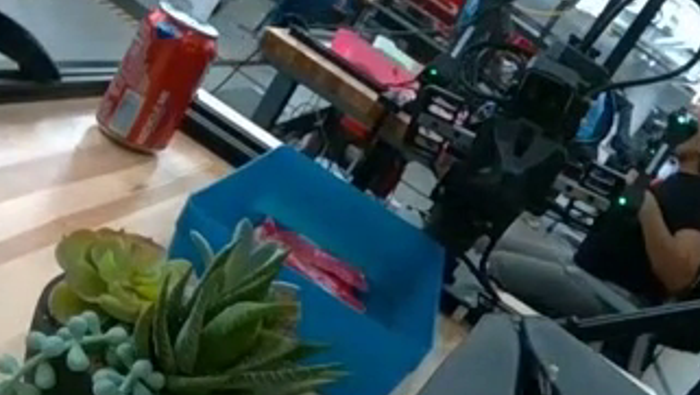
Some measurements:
What's the depth of point column 134, row 291 in this frame?

0.324m.

Tell me the distance from the viewpoint to point column 535, row 66.

0.568m.

Tell me how far into the scene point column 286, row 391 sits, measured from the camera.

0.302m.

Report the depth value at point column 97, row 204.

0.546m.

